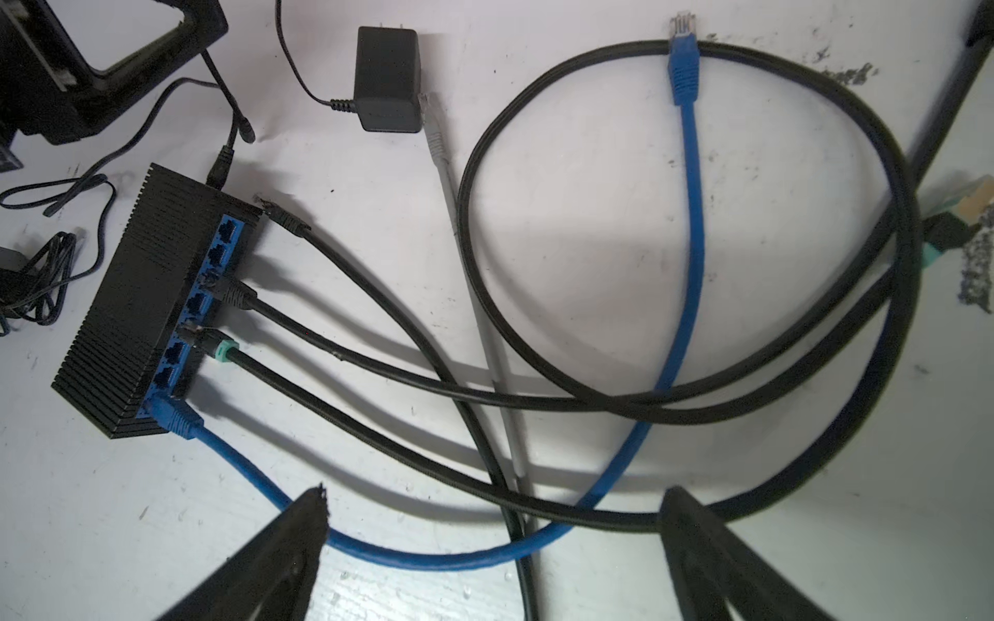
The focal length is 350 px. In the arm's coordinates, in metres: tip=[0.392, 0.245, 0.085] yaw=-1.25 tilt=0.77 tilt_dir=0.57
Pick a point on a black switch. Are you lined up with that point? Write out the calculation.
Black switch: pixel (140, 300)
Going straight down, the gripper lands at: (527, 466)
Error right in the picture ≈ -0.224 m
Error up in the picture ≈ 0.083 m
Picture right, in the arm's axes = (cos(yaw), sin(yaw)) = (cos(-1.25), sin(-1.25)) = (0.315, -0.949)
Picture up, in the arm's axes = (-sin(yaw), cos(yaw)) = (0.949, 0.315)
Move = error right × picture right + error up × picture up = -0.224 × (0.315, -0.949) + 0.083 × (0.949, 0.315) = (0.008, 0.239) m
Target = tip + move = (0.392, 0.245) + (0.008, 0.239) = (0.400, 0.484) m
Length of the move = √(0.008² + 0.239²) = 0.239 m
Lined up (within 0.02 m)? 0.239 ≥ 0.02, so no
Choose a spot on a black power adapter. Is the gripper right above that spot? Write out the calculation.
Black power adapter: pixel (387, 80)
Going straight down, the gripper lands at: (527, 466)
Error right in the picture ≈ -0.071 m
Error up in the picture ≈ 0.194 m
Picture right, in the arm's axes = (cos(yaw), sin(yaw)) = (cos(-1.25), sin(-1.25)) = (0.315, -0.949)
Picture up, in the arm's axes = (-sin(yaw), cos(yaw)) = (0.949, 0.315)
Move = error right × picture right + error up × picture up = -0.071 × (0.315, -0.949) + 0.194 × (0.949, 0.315) = (0.162, 0.128) m
Target = tip + move = (0.392, 0.245) + (0.162, 0.128) = (0.554, 0.373) m
Length of the move = √(0.162² + 0.128²) = 0.206 m
Lined up (within 0.02 m)? 0.206 ≥ 0.02, so no
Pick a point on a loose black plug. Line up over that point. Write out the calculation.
Loose black plug: pixel (285, 218)
Going straight down, the gripper lands at: (527, 466)
Error right in the picture ≈ -0.145 m
Error up in the picture ≈ 0.131 m
Picture right, in the arm's axes = (cos(yaw), sin(yaw)) = (cos(-1.25), sin(-1.25)) = (0.315, -0.949)
Picture up, in the arm's axes = (-sin(yaw), cos(yaw)) = (0.949, 0.315)
Move = error right × picture right + error up × picture up = -0.145 × (0.315, -0.949) + 0.131 × (0.949, 0.315) = (0.079, 0.179) m
Target = tip + move = (0.392, 0.245) + (0.079, 0.179) = (0.471, 0.424) m
Length of the move = √(0.079² + 0.179²) = 0.196 m
Lined up to begin with (within 0.02 m)? 0.196 ≥ 0.02, so no
